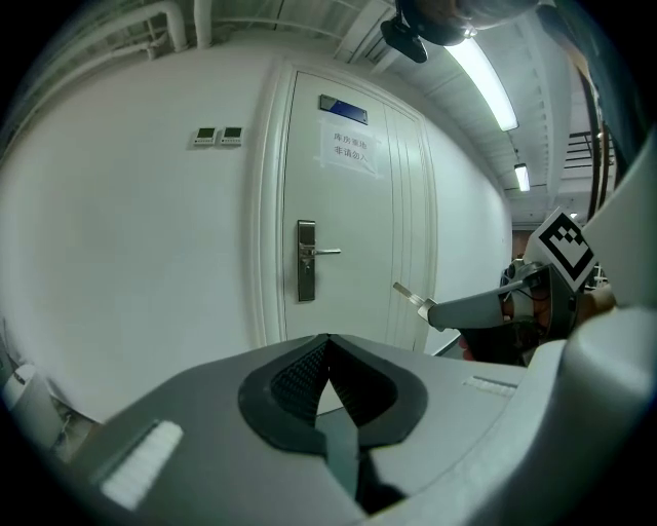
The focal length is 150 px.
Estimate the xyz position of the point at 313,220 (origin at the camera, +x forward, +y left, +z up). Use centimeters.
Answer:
(61.7, 5.9, 16.6)

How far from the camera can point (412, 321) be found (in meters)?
0.926

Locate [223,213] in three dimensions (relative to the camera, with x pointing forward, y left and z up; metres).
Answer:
(0.477, 0.372, 0.170)

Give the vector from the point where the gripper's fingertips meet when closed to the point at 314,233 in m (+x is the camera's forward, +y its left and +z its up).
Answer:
(0.506, 0.063, 0.164)

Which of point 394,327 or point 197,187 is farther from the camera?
point 394,327

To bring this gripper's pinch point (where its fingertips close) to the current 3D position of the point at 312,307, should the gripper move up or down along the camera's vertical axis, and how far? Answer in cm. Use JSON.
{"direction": "down", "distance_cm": 14.7}

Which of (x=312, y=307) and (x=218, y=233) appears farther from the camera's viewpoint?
(x=312, y=307)

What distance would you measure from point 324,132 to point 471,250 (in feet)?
5.492

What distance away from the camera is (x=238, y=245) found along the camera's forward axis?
1.672 ft

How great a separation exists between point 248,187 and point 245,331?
0.549 metres

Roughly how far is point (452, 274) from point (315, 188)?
1252 mm

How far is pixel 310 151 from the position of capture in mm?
580

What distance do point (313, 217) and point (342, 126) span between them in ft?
1.637

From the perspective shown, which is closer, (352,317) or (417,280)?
(352,317)

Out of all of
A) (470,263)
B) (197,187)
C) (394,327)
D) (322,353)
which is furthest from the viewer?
(470,263)

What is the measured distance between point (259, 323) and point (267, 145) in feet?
2.260

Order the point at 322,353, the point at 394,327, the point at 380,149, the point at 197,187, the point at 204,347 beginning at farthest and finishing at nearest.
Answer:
the point at 394,327, the point at 380,149, the point at 204,347, the point at 197,187, the point at 322,353

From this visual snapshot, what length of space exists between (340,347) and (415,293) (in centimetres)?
99.6

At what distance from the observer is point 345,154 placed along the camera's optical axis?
642 millimetres

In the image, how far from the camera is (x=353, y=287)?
28.35 inches

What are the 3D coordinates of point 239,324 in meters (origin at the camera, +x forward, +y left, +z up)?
(0.529, 0.342, -0.244)

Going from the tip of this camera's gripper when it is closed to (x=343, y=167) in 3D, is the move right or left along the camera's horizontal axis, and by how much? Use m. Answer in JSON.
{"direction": "right", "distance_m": 0.061}

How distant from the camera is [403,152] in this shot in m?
0.786

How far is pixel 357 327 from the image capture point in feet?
2.471

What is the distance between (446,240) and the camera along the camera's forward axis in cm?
99.9

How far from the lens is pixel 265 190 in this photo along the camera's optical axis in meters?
0.517

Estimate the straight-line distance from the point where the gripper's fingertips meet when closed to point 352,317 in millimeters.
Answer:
674
